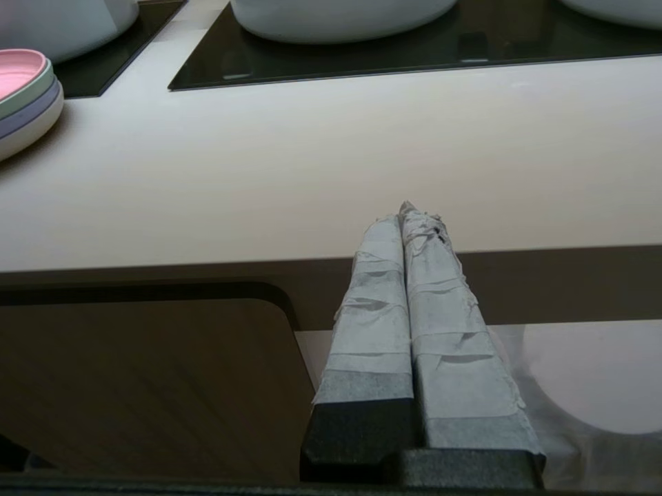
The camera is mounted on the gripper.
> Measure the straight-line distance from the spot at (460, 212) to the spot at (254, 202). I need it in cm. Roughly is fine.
15cm
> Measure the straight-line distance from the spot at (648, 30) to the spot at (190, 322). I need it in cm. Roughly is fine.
56cm
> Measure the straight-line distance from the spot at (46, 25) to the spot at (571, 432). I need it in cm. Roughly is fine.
84cm
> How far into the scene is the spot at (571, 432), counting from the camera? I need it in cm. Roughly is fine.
56cm
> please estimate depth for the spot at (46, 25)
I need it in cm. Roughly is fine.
56cm
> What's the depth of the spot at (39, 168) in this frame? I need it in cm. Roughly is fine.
41cm
